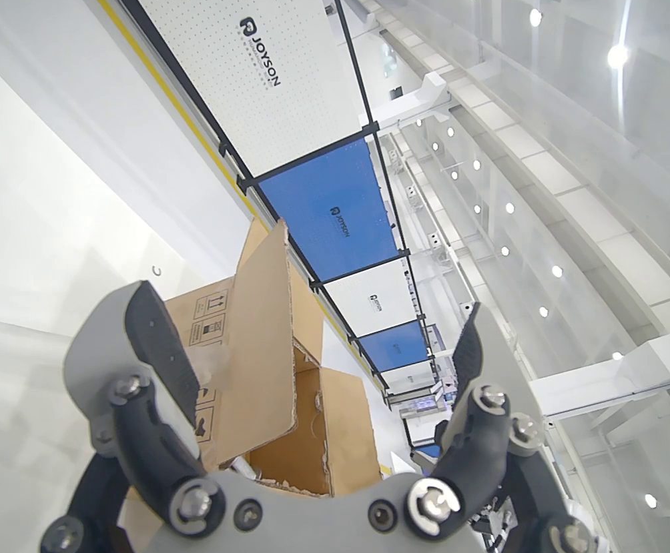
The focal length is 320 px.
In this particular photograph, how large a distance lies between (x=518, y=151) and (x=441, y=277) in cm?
271.9

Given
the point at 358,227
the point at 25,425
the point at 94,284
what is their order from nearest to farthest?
the point at 25,425
the point at 94,284
the point at 358,227

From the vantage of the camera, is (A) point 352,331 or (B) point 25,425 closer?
(B) point 25,425

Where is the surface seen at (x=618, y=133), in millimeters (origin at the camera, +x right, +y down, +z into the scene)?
(4171, -2116, 4701)

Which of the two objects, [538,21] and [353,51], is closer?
[353,51]

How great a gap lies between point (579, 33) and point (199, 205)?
5.97 metres

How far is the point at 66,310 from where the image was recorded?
13.29 inches

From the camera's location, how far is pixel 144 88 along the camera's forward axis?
1.76 meters

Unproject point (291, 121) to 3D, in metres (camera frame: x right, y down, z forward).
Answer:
(-0.323, -1.163, 2.409)

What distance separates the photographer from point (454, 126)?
7484 millimetres

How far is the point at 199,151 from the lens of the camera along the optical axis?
7.185ft

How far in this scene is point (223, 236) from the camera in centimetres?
214.0

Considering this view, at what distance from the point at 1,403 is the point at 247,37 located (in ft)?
7.76

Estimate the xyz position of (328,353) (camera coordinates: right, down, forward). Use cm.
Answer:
(-6.8, 88.6, 361.4)

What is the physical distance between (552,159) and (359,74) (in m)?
5.25

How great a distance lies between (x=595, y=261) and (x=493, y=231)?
2184 millimetres

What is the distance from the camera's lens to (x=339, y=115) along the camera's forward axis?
2434 mm

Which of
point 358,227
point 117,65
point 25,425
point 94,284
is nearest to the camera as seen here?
point 25,425

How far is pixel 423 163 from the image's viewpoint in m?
8.05

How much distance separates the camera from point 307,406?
1.899ft

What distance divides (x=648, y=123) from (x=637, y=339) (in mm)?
3153

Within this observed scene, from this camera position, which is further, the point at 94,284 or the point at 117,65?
the point at 117,65

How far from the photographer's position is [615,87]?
14.547ft
